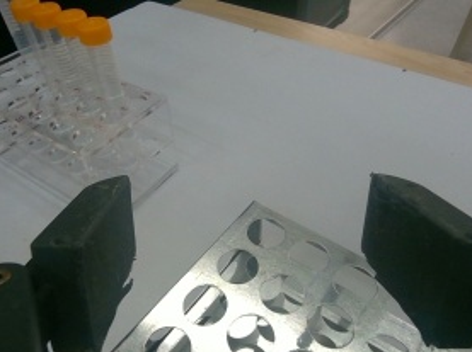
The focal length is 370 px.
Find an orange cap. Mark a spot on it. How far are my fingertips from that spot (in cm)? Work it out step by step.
Where the fingertips would meet: pixel (252, 225), depth ≈ 11.2 cm
Orange cap: pixel (94, 28), depth ≈ 23.2 cm
Ahead = object depth − fingertip depth = 23.2 − 11.2 = 12.0 cm
Right of the fingertips ≈ -9.0 cm
Down from the fingertips ≈ -11.8 cm
Straight-line distance = √(ahead² + right² + down²) = √(12.0² + (-9.0)² + (-11.8)²) = 19.1 cm
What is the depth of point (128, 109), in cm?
25.9
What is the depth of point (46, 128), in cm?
25.2
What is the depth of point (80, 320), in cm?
7.3
